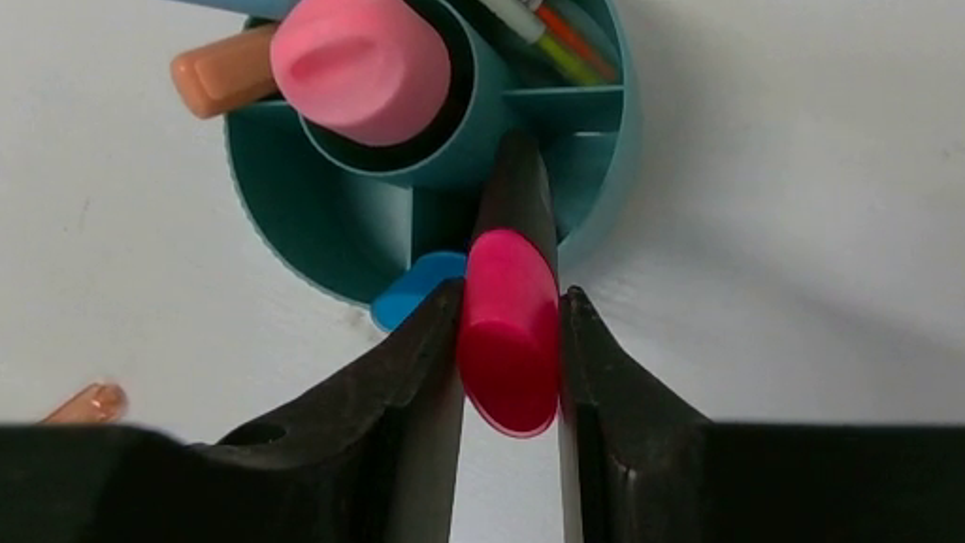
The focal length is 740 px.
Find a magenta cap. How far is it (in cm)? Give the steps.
Position in the image: (362, 68)
Edges: (294, 6), (426, 124)
Span in pixels = √((426 - 294)² + (124 - 6)²) = 177 px
Real span ≈ 4.8 cm
Depth = focal length · real span / span in pixels = 740 · 4.8 / 177 = 20.1 cm
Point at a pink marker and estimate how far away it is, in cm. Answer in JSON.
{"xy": [509, 338], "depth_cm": 12.5}
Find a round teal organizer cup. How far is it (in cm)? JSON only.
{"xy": [345, 219], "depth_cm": 32.7}
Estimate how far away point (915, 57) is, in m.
0.310
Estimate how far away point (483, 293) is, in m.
0.135
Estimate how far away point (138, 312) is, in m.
0.379
